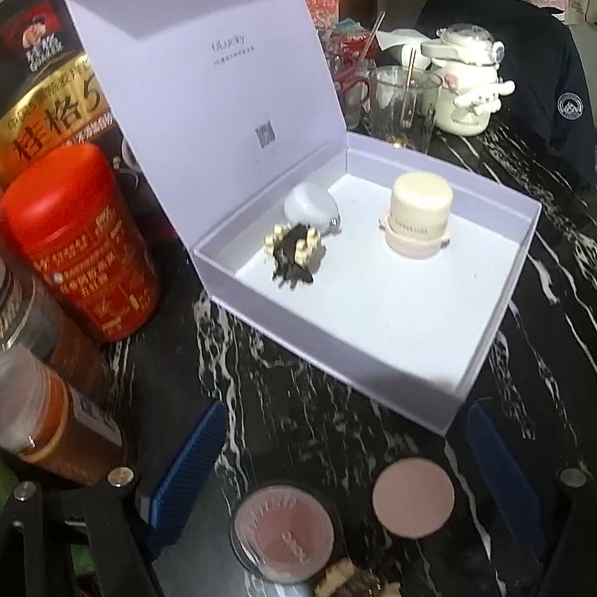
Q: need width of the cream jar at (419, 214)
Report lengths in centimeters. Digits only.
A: 5.5
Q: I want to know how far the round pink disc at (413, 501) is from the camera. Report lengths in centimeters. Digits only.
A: 19.6
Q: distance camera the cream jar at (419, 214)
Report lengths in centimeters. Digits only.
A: 29.5
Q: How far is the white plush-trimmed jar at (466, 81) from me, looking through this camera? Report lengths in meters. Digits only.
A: 0.414
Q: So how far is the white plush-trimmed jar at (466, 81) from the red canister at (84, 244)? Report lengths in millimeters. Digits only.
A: 470
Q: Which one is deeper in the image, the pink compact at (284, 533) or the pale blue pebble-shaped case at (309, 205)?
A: pale blue pebble-shaped case
